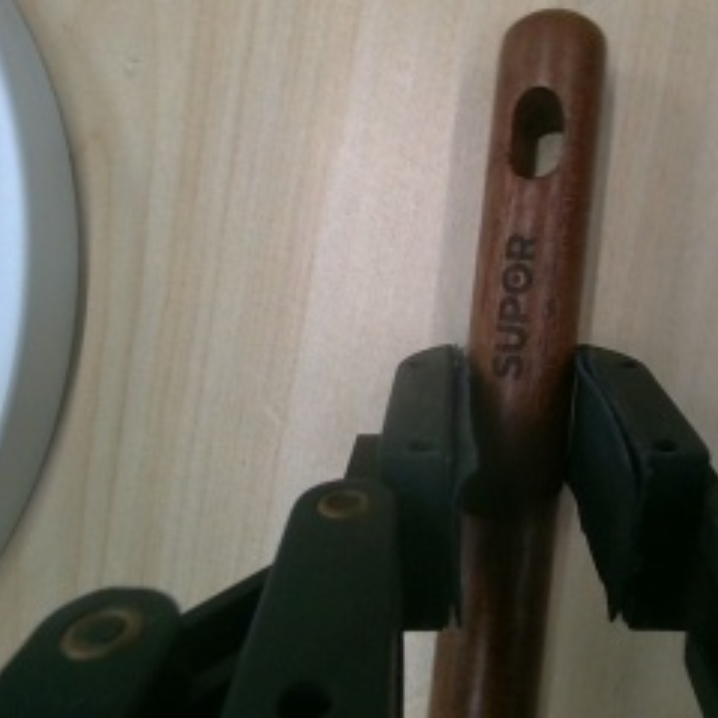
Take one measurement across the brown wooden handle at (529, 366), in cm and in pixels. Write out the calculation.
Actual span ≈ 1.5 cm
Opposite edges: (468, 360), (569, 371)
Apparent span = √((569 - 468)² + (371 - 360)²) = 102 px
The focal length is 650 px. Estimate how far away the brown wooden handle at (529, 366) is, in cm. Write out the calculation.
Distance = focal length · actual span / apparent span = 650 · 1.5 / 102 = 9.6 cm
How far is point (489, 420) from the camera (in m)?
0.093
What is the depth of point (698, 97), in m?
0.115
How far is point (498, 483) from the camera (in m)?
0.092
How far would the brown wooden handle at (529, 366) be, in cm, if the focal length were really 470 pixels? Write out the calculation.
Distance = focal length · actual span / apparent span = 470 · 1.5 / 102 = 6.9 cm
